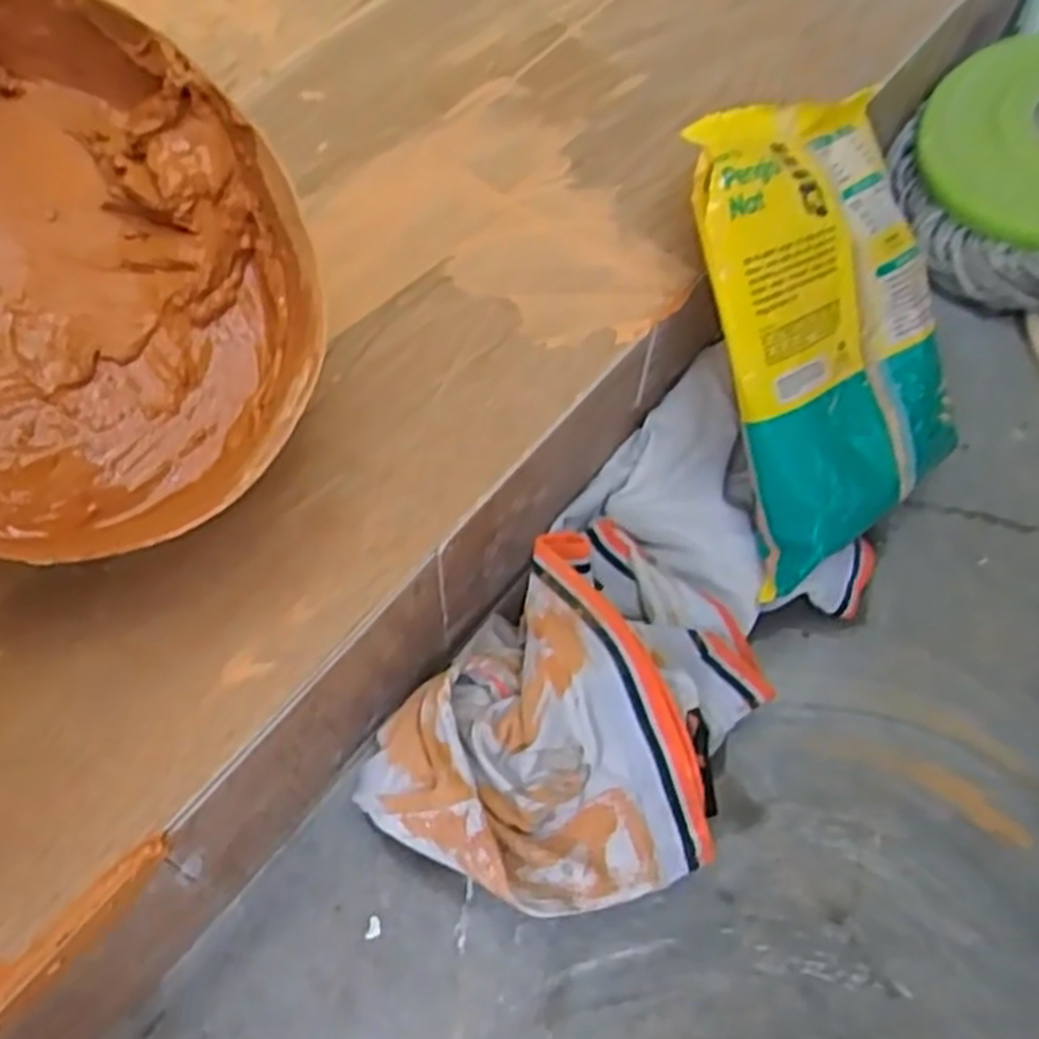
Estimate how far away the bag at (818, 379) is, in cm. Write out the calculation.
Edge pixels: (724, 110), (802, 581)
Actual size ≈ 21.7 cm
Size in pixels = √((802 - 724)² + (581 - 110)²) = 477 px
Focal length ≈ 940 px
Distance = focal length · actual size / size in pixels = 940 · 21.7 / 477 = 42.8 cm
